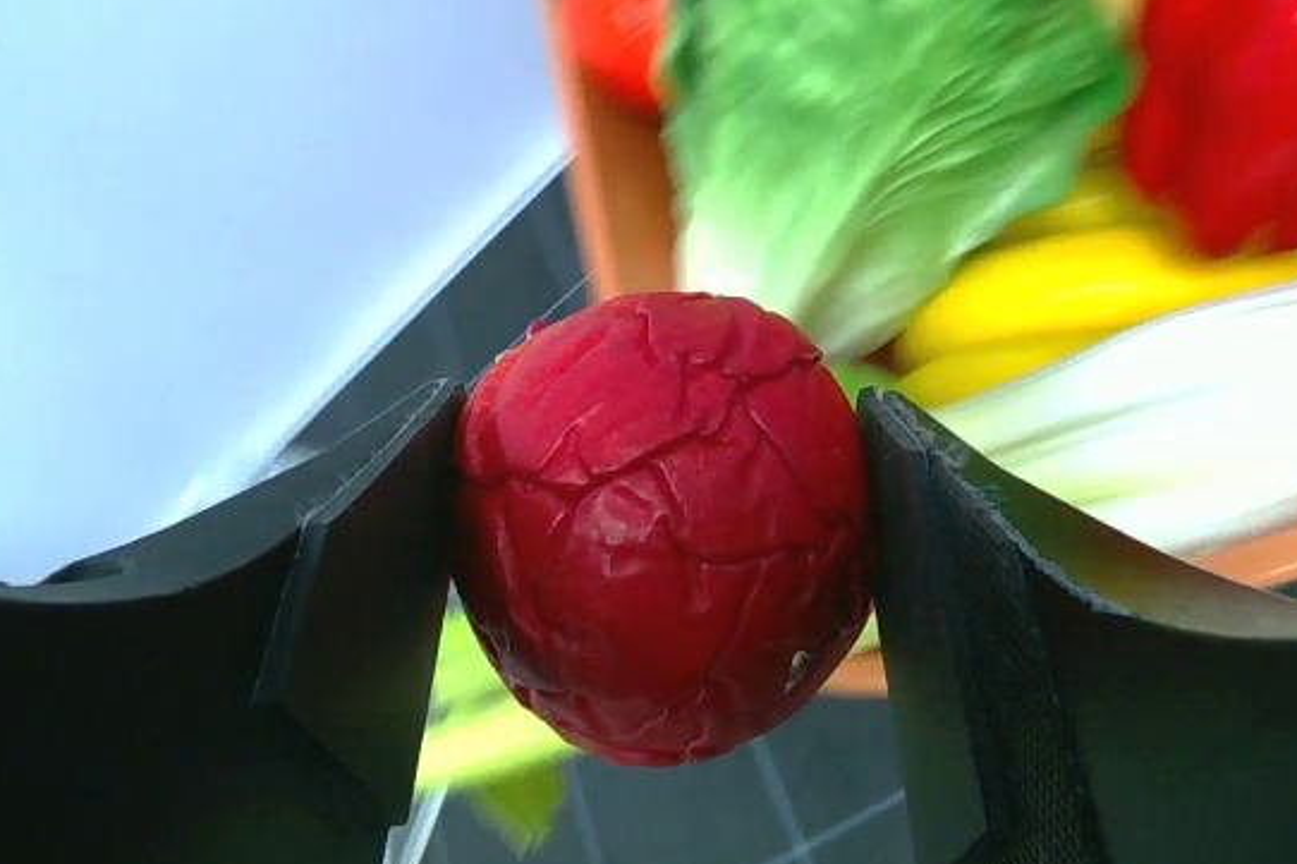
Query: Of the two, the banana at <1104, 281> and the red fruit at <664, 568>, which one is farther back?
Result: The banana
